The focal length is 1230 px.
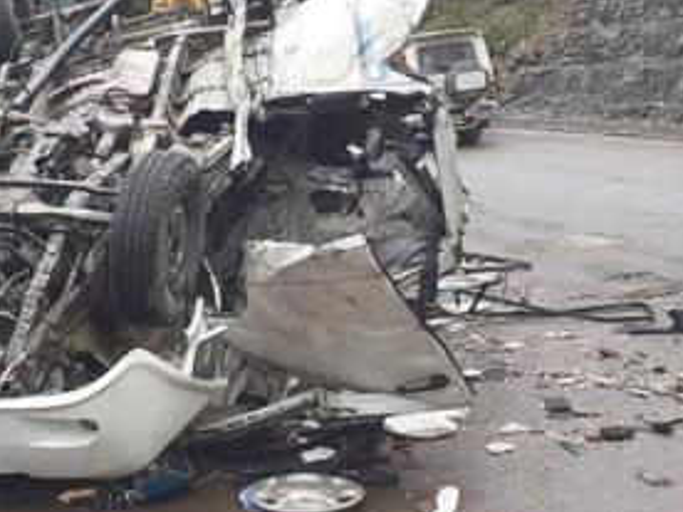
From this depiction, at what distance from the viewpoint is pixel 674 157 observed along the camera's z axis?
16990mm

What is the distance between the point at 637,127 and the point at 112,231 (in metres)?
17.4

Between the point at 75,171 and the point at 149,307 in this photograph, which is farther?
the point at 75,171

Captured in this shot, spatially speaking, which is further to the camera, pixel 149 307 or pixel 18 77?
pixel 18 77

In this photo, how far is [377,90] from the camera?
20.6 feet

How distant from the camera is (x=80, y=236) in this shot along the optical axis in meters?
5.12

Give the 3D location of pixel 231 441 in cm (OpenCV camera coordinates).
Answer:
(-48, 82, 541)

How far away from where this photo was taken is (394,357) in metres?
5.01

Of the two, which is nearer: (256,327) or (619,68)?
(256,327)

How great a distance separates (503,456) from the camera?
17.8 ft

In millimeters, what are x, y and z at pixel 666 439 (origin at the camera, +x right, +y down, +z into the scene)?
(1400, 798, 5586)

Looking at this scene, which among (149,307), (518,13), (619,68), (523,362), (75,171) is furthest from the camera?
(518,13)

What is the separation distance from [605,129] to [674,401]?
16243 millimetres

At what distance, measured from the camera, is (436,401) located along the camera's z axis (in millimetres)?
5049

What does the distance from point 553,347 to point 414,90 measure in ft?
6.03

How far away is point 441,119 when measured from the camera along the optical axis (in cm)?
723

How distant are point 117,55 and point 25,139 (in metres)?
1.04

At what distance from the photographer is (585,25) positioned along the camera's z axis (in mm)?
24549

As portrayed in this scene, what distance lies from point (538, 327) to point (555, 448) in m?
2.41

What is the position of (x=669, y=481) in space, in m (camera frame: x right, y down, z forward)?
(1.28, 0.89, 5.05)

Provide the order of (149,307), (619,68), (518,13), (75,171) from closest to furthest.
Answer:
(149,307) < (75,171) < (619,68) < (518,13)

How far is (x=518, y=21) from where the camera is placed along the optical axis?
88.9 ft

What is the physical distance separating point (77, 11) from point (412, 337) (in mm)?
4147
